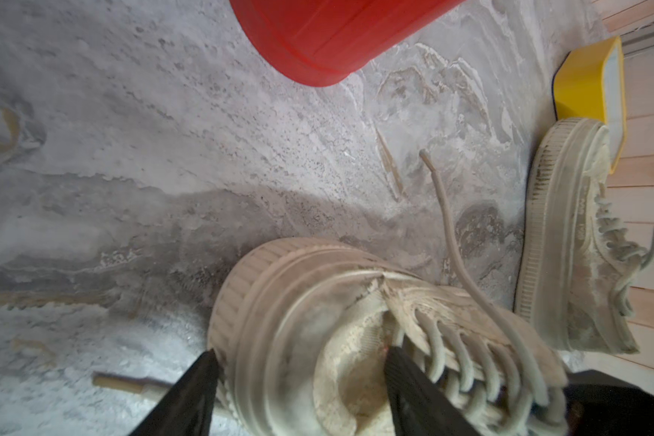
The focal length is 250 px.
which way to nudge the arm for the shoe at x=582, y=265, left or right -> right
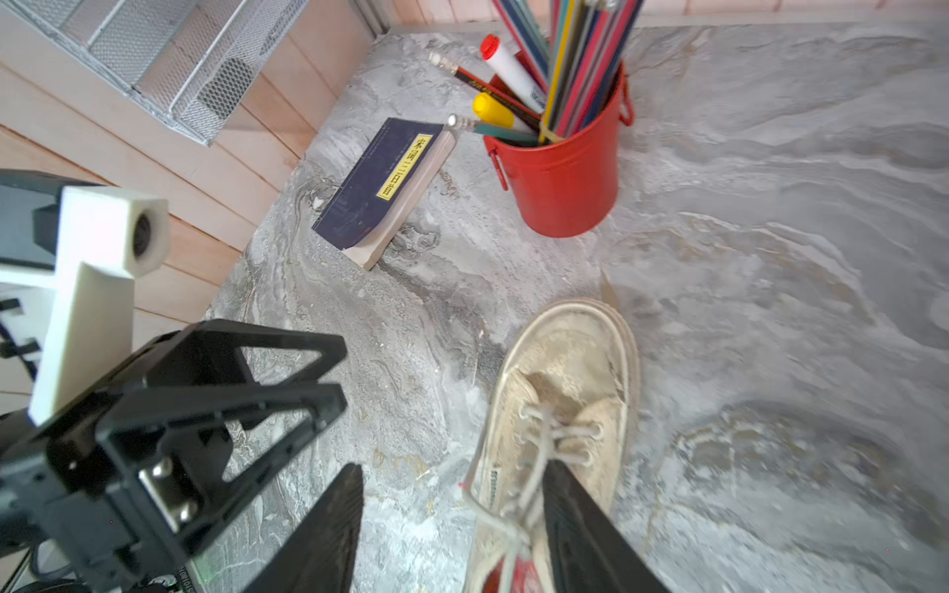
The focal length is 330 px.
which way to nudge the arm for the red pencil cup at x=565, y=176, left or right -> right
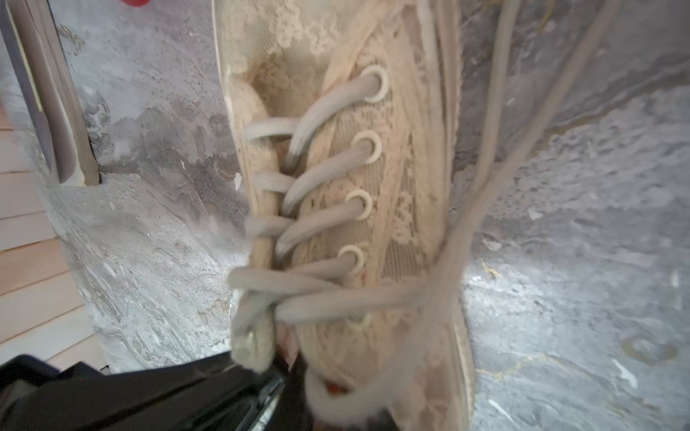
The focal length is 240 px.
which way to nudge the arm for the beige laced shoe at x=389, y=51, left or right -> right
